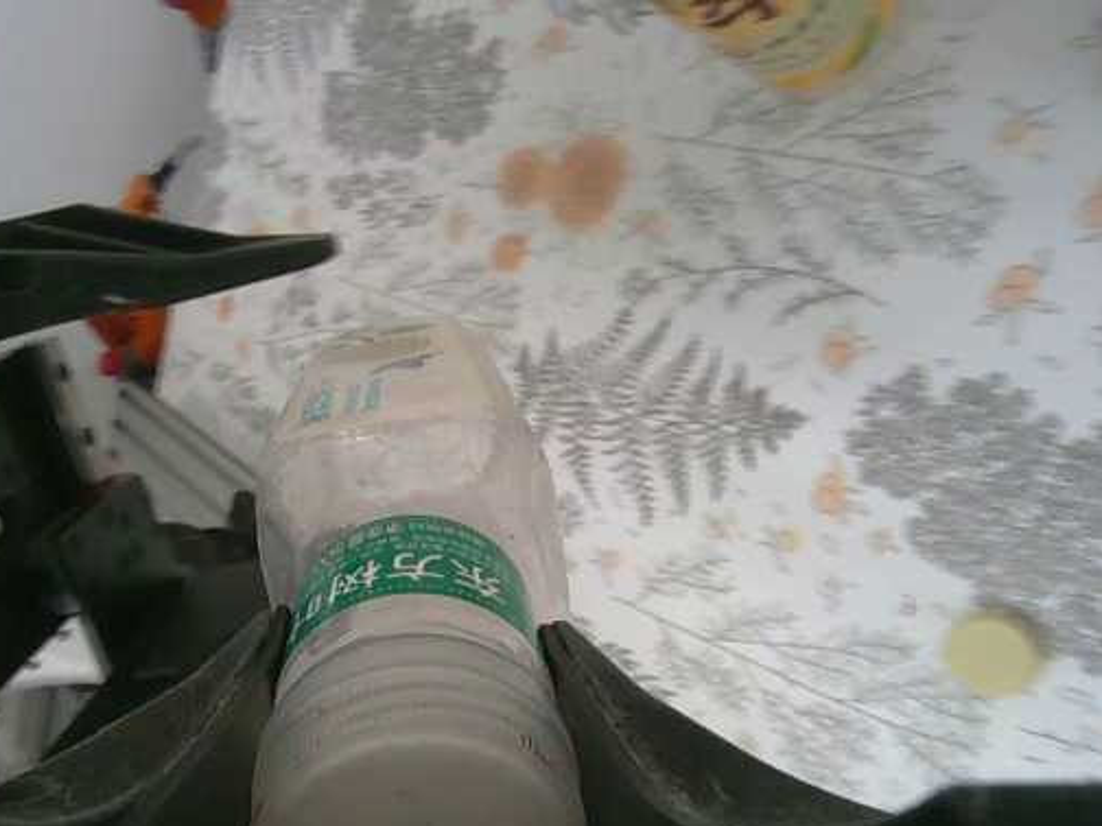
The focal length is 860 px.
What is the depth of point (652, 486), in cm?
41.1
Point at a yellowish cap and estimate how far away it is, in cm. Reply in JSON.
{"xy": [991, 650], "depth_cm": 31.5}
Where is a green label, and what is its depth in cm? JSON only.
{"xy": [394, 556], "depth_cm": 13.8}
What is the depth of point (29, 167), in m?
0.65
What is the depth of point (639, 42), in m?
0.40
